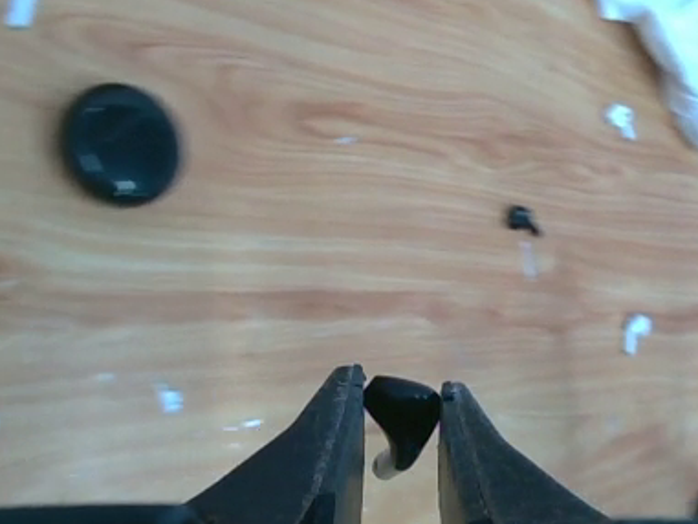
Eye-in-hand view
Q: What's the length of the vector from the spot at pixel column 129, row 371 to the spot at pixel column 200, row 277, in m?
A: Roughly 0.051 m.
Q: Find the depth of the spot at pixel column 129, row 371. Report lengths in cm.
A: Roughly 29.7 cm.
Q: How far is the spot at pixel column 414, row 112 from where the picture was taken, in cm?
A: Roughly 41.2 cm.
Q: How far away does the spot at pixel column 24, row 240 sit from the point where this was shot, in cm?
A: Roughly 28.0 cm.
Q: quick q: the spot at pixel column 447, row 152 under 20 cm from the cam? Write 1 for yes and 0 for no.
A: 0
